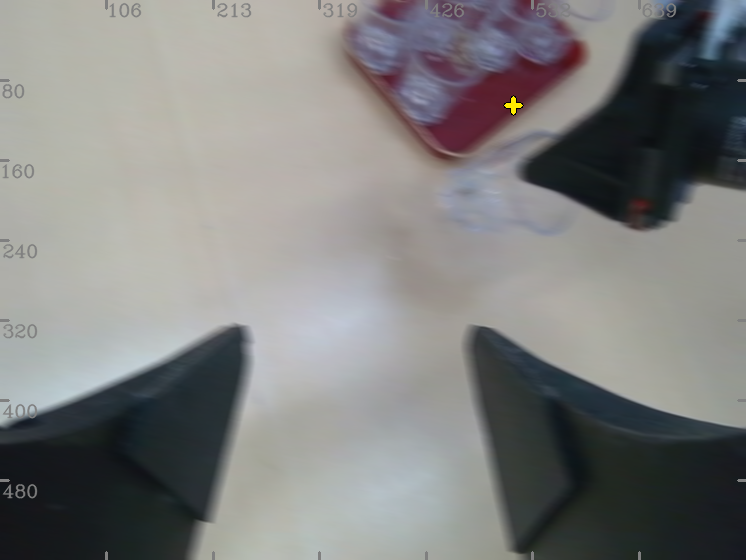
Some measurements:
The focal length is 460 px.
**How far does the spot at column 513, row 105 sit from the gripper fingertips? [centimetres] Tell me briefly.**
roughly 40.3 centimeters

